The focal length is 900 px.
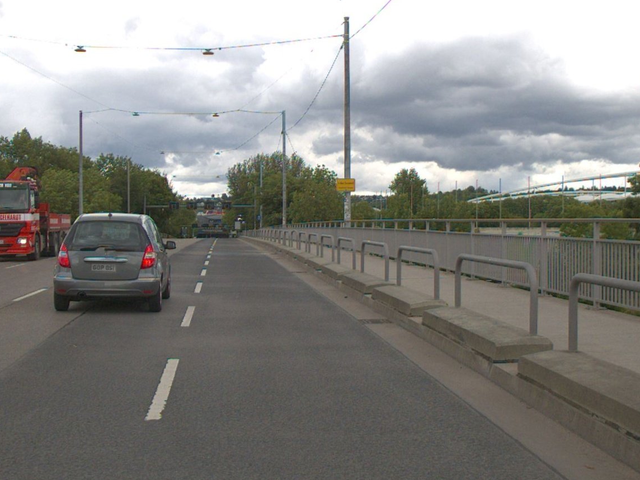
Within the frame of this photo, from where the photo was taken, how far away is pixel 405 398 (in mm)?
8245

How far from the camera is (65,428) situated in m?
6.65

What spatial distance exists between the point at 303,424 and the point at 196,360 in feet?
10.5

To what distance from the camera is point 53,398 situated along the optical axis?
7.86 m

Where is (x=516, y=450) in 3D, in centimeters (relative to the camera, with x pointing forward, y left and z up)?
(653, -139, -143)

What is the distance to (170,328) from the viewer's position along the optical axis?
43.0 feet

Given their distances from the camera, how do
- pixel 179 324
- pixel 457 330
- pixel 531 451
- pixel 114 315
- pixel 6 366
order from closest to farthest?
pixel 531 451
pixel 6 366
pixel 457 330
pixel 179 324
pixel 114 315

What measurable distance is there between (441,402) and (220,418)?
209cm

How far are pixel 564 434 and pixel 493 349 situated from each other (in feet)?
7.90

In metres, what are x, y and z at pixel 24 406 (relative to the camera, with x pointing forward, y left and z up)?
(7.38, 2.45, -1.32)

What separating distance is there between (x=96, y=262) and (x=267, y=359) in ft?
14.7

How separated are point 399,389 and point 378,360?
5.74 ft

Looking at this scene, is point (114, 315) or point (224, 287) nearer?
point (114, 315)

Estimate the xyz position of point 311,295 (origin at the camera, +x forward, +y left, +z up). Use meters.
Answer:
(19.13, 0.19, -1.12)

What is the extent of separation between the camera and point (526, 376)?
8.41 metres

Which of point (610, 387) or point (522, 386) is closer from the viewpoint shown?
point (610, 387)

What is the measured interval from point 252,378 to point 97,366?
1748 mm

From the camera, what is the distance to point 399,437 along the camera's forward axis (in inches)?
268

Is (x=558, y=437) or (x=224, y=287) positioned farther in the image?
(x=224, y=287)

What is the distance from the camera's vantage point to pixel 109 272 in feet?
44.9

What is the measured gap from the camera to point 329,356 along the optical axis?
35.3 ft

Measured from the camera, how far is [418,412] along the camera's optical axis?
7691 mm

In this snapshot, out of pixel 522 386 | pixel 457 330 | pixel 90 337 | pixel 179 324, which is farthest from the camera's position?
pixel 179 324
